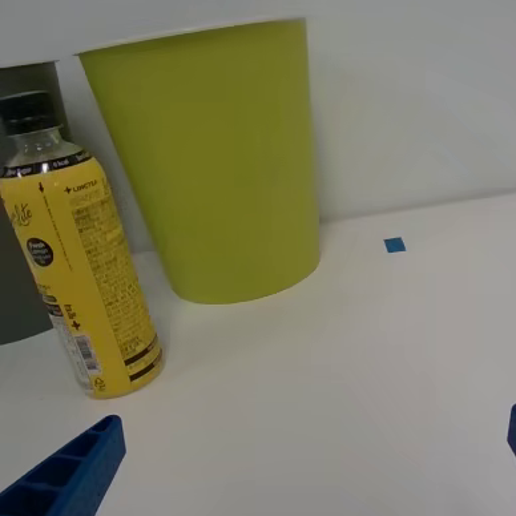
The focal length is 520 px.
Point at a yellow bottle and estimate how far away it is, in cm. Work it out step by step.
Location: (67, 221)
Edges: (28, 260), (120, 223)
Span in pixels = √((120 − 28)² + (260 − 223)²) = 99 px
True span ≈ 6.0 cm
Depth = focal length × true span ÷ span in pixels = 520 × 6.0 ÷ 99 = 31.5 cm
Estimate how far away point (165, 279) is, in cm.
55.0
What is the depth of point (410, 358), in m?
0.36
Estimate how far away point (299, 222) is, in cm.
48.0
